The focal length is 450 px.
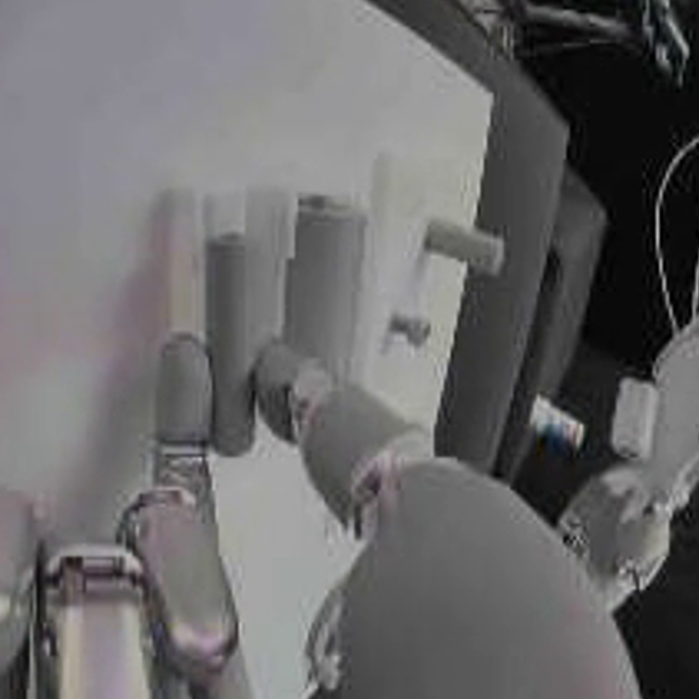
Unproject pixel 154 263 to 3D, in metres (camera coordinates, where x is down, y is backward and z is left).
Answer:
(-0.022, -0.120, 0.055)

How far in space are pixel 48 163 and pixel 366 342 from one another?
6.32 inches

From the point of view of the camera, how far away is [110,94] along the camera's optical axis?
0.098 m

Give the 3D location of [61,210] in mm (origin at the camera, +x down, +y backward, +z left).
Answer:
(-31, -94, 68)

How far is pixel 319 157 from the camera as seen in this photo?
0.171 metres

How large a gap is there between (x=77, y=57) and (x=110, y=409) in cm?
7.8

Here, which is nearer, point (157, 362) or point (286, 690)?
point (157, 362)

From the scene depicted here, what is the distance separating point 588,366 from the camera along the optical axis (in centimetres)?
287.2

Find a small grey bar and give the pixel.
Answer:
[233, 322]

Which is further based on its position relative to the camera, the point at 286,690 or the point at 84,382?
the point at 286,690

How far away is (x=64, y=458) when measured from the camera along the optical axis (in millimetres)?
105

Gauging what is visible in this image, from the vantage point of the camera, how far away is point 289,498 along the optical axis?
21.2 centimetres

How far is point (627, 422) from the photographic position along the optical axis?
32.4cm

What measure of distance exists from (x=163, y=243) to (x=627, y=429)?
0.346 meters

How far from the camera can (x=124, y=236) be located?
0.111 m

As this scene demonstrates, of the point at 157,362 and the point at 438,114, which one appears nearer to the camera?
the point at 157,362

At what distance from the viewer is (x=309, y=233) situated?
0.465ft

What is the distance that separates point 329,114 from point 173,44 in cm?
7.2
